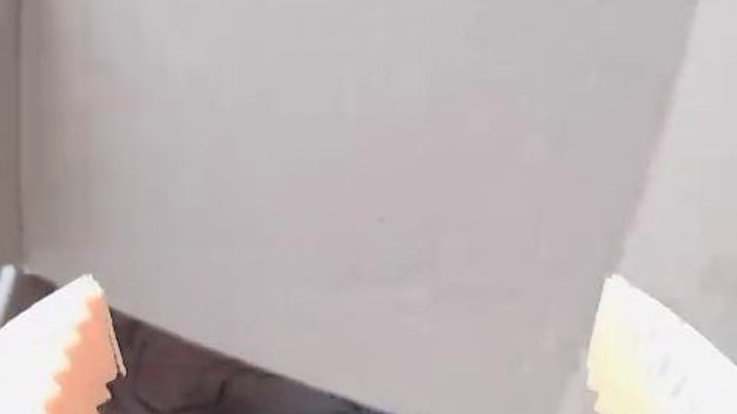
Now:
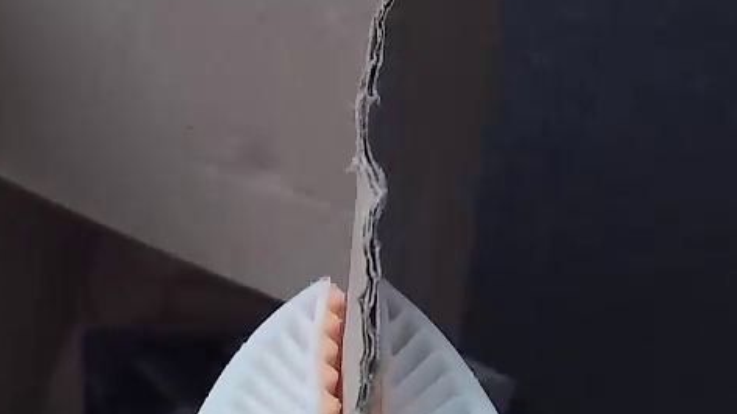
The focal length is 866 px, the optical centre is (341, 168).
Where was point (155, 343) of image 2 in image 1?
out of view
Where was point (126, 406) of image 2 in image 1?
out of view
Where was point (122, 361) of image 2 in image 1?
out of view
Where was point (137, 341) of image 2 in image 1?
out of view
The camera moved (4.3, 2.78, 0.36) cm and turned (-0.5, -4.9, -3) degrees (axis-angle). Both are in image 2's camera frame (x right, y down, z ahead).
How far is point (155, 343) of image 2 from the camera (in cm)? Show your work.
Same point in image 1: out of view, so can't triangulate
Depth ≈ 28.9 cm
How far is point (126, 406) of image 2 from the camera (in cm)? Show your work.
Same point in image 1: out of view, so can't triangulate
Depth ≈ 28.5 cm
